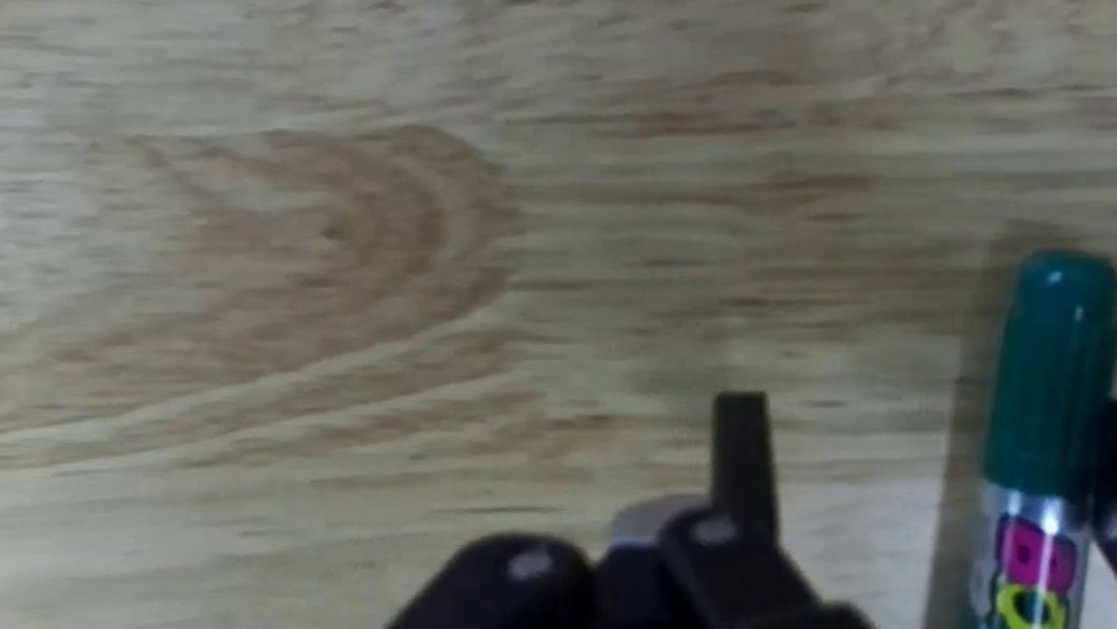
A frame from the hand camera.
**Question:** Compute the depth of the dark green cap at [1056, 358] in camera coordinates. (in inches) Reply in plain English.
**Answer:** In this image, the depth of the dark green cap at [1056, 358] is roughly 6.7 inches.

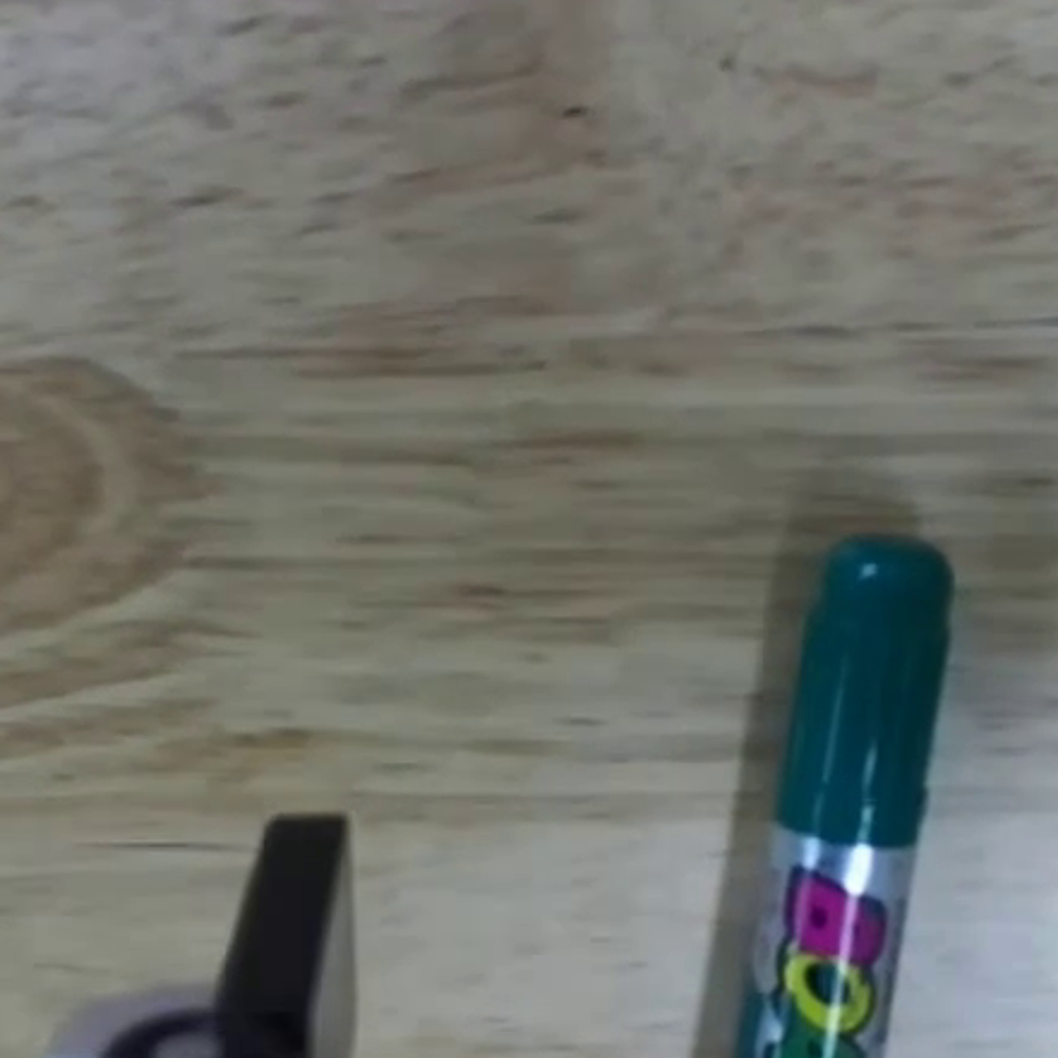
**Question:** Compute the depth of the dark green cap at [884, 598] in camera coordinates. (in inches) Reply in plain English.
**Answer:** In this image, the depth of the dark green cap at [884, 598] is roughly 7.7 inches.

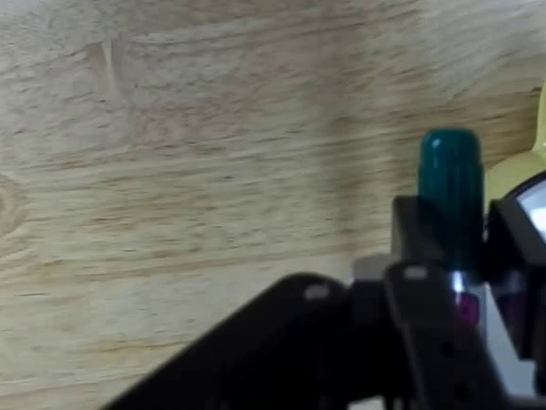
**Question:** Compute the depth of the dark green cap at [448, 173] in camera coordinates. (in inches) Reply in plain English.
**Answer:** In this image, the depth of the dark green cap at [448, 173] is roughly 6.7 inches.

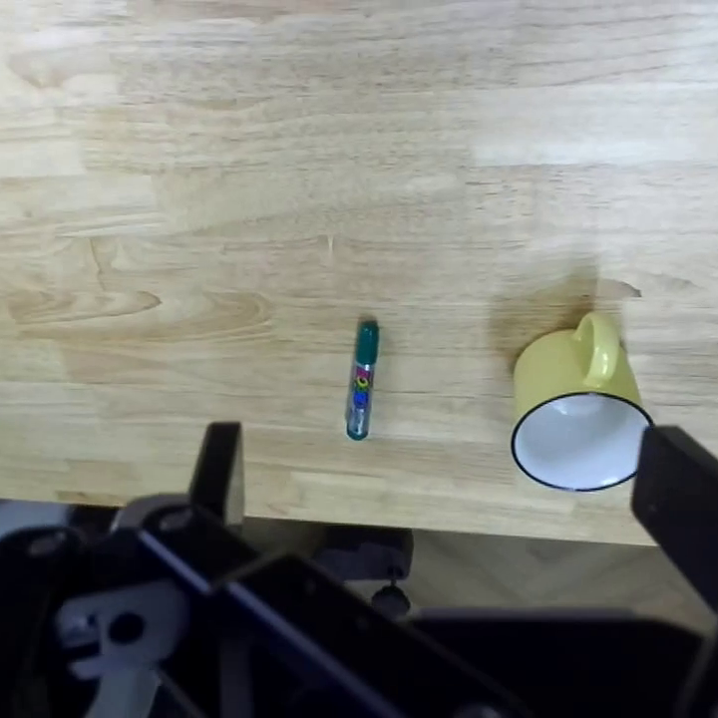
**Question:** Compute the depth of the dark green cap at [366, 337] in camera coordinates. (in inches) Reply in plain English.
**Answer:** In this image, the depth of the dark green cap at [366, 337] is roughly 22.8 inches.

